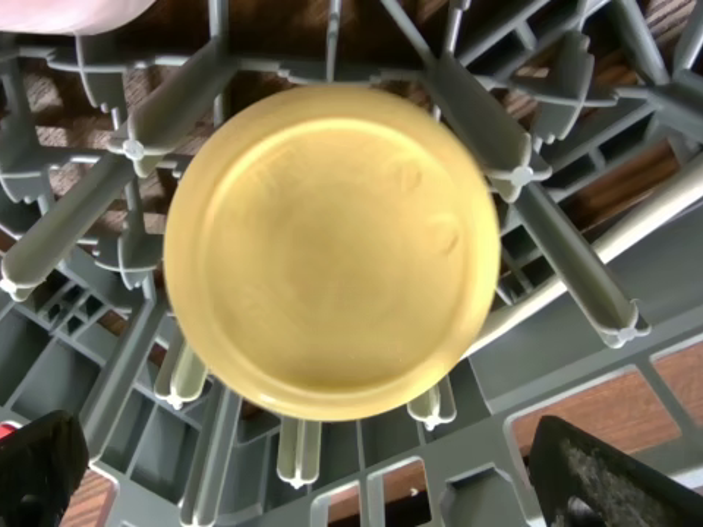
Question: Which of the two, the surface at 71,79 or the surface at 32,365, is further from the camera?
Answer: I think the surface at 32,365.

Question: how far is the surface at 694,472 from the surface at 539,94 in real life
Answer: My estimate is 4.5 inches.

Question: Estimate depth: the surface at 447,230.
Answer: That's 3.7 inches.

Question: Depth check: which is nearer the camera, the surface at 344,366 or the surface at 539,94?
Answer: It's the surface at 344,366.

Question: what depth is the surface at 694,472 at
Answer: Roughly 5.5 inches.

